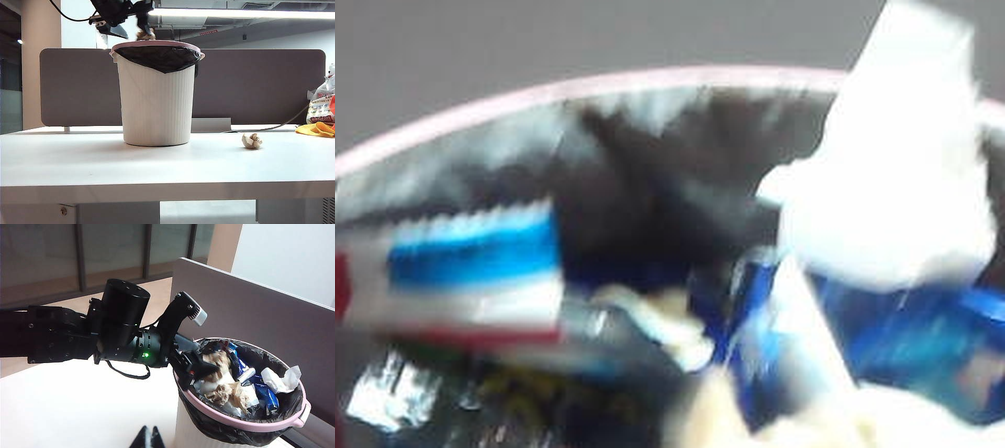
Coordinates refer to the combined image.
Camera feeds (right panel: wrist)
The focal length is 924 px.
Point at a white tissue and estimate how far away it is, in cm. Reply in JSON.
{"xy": [896, 163], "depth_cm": 23.5}
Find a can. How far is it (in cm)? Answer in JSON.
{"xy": [436, 131], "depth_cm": 23.0}
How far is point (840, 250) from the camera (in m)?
0.206
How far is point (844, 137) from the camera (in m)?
0.240
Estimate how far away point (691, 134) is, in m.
0.249
